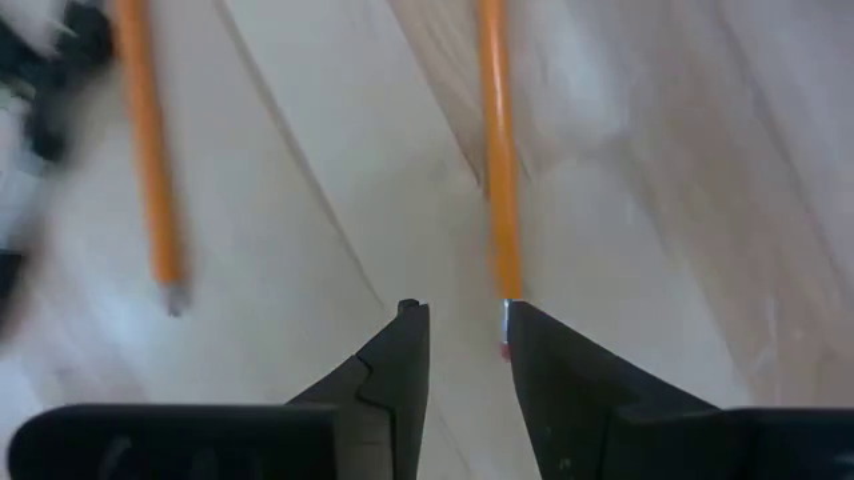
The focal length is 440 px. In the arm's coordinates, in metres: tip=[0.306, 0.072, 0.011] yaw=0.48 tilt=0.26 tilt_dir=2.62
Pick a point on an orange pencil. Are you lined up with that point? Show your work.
Orange pencil: pixel (135, 31)
Going straight down, the gripper lands at: (475, 292)
Gap right in the picture ≈ -0.104 m
Gap up in the picture ≈ 0.080 m
Picture right, in the arm's axes = (cos(yaw), sin(yaw)) = (cos(0.48), sin(0.48)) = (0.887, 0.462)
Picture up, in the arm's axes = (-sin(yaw), cos(yaw)) = (-0.462, 0.887)
Move = gap right × picture right + gap up × picture up = -0.104 × (0.887, 0.462) + 0.080 × (-0.462, 0.887) = (-0.129, 0.023) m
Target = tip + move = (0.306, 0.072) + (-0.129, 0.023) = (0.177, 0.095) m
Distance to move = √((-0.129)² + 0.023²) = 0.131 m
Lined up (within 0.02 m)? 0.131 ≥ 0.02, so no
